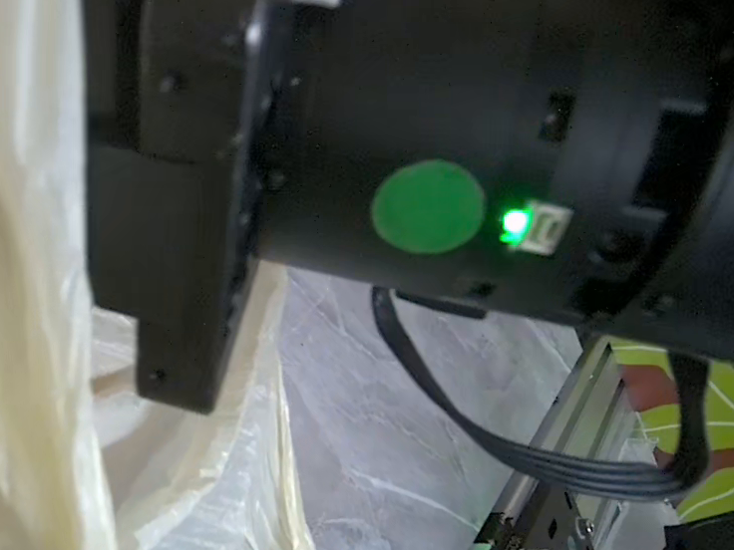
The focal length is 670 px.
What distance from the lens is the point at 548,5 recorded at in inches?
4.11

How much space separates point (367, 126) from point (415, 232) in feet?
0.054

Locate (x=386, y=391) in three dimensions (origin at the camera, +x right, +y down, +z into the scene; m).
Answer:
(0.006, 0.054, 0.354)

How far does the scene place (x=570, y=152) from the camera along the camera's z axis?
0.104m

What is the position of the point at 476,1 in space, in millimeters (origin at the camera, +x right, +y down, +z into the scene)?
(12, -34, 103)

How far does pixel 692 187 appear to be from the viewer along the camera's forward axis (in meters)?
0.108

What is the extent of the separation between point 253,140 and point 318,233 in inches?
0.97

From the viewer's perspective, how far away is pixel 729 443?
2.134ft

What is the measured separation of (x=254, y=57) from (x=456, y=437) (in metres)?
0.349

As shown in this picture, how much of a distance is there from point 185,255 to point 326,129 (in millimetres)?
26

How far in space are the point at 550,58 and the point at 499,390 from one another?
377 millimetres

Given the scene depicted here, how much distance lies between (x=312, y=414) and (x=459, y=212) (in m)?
0.206

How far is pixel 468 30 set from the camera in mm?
102

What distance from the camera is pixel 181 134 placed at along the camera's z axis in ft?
0.248

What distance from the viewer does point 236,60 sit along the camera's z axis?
7.1 cm

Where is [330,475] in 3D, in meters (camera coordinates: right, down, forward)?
(-0.017, 0.081, 0.297)

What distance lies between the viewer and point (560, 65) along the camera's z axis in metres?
0.103

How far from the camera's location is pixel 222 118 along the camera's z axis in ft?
0.246
